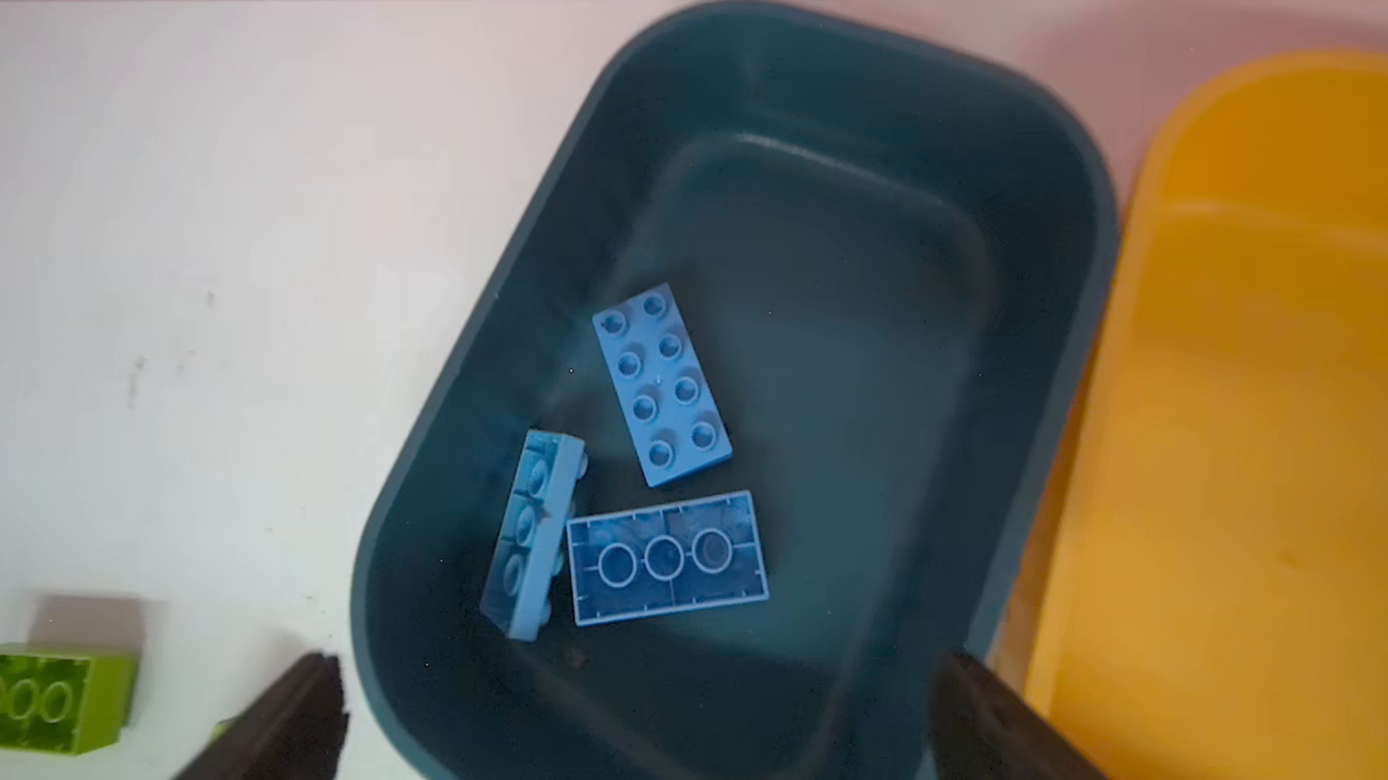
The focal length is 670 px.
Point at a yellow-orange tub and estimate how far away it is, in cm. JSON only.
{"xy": [1327, 657], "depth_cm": 19.6}
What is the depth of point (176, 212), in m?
0.343
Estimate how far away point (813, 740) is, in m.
0.215
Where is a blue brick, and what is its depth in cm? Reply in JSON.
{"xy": [528, 557], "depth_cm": 23.6}
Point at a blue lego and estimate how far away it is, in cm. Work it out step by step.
Position in the image: (675, 557)
Edges: (572, 571), (758, 545)
Size in pixels = √((758 − 572)² + (571 − 545)²) = 188 px
Real size ≈ 6.3 cm
Distance = focal length × real size / size in pixels = 670 × 6.3 / 188 = 22.5 cm
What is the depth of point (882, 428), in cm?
24.0
